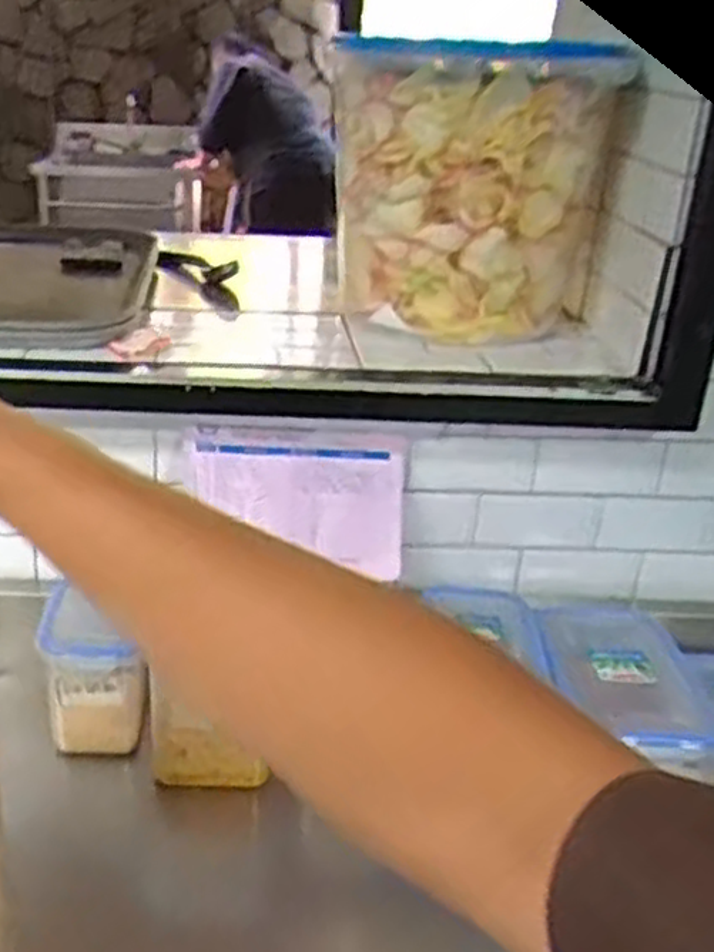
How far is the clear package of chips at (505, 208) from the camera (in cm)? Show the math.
Endpoints: (474, 40), (474, 345)
True size: about 30.4 cm
Size in pixels = 345 - 40 = 305 px
Focal length: about 1000 px
Distance from the camera = focal length * true size / size in pixels = 1000 * 30.4 / 305 = 99.7 cm
